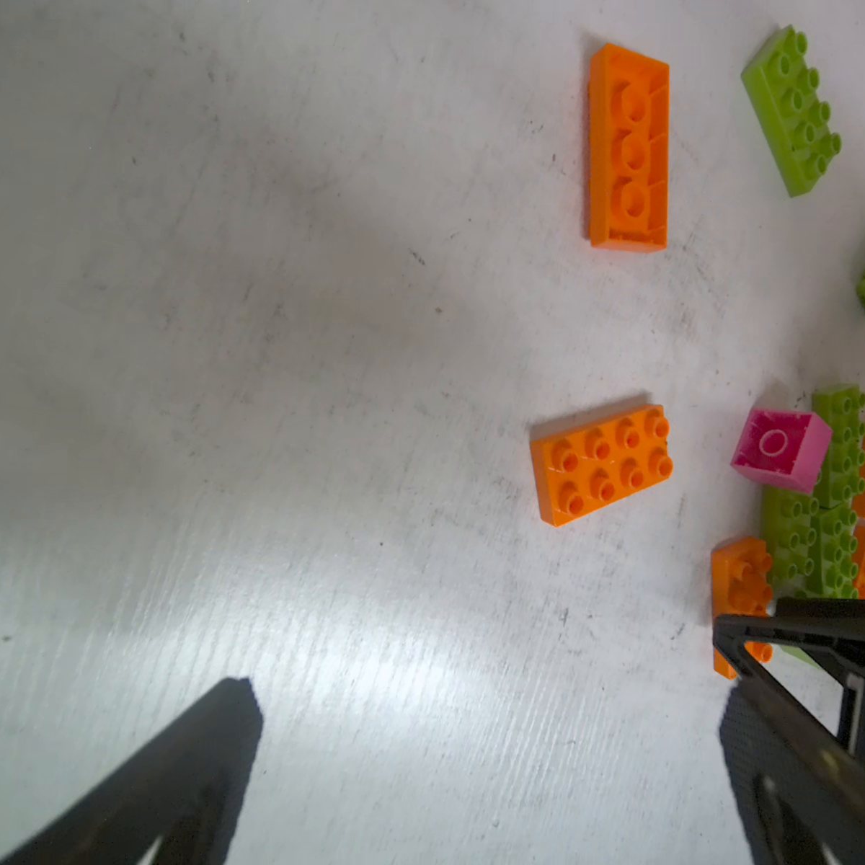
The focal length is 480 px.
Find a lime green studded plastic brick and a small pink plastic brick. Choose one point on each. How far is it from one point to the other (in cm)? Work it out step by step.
Lime green studded plastic brick: pixel (779, 82), depth ≈ 22.0 cm
Small pink plastic brick: pixel (779, 455), depth ≈ 23.1 cm
Difference across the image ≈ 16.0 cm
Depth difference = 23.1 − 22.0 = 1.1 cm
Straight-line distance = √(difference across the image² + depth difference²) = √(16.0² + 1.1²) = 16.0 cm
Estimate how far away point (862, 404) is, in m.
0.276
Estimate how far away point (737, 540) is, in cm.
25.5
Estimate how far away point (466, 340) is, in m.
0.171
